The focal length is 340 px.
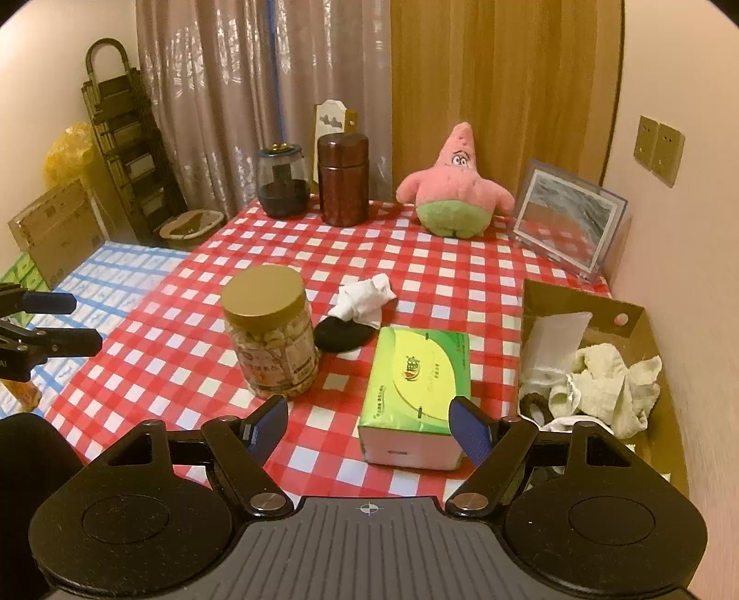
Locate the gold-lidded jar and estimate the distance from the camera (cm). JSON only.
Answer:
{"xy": [270, 333], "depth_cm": 33.9}

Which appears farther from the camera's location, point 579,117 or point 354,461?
point 579,117

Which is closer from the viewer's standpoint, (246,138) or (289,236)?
(289,236)

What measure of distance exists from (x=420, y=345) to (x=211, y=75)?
2.03 metres

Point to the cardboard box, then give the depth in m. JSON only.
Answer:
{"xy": [647, 323], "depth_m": 0.387}

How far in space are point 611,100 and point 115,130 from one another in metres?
2.46

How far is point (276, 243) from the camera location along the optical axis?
693 millimetres

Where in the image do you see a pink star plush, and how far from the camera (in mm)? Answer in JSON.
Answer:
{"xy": [455, 189], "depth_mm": 613}

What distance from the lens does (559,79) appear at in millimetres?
510

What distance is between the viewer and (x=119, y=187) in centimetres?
166.7

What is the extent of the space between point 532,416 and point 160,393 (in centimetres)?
46.8

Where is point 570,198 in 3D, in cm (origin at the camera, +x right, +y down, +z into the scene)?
(38.5, -22.5, 54.7)

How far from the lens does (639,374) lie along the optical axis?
0.921 ft

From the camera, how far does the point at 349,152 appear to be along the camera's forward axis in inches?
25.19

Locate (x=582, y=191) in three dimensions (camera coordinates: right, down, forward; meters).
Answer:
(0.402, -0.235, 0.525)

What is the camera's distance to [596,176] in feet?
2.02

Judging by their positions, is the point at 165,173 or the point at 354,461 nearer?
the point at 354,461

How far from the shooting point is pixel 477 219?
639mm

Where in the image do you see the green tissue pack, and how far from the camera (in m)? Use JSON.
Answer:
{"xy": [418, 379], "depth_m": 0.315}

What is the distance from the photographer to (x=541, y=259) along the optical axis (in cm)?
62.0

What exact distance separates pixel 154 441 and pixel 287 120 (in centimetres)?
186.6

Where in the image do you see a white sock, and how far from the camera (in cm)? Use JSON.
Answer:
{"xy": [365, 303], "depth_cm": 46.7}

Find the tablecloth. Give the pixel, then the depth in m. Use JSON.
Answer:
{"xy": [416, 259], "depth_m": 0.630}
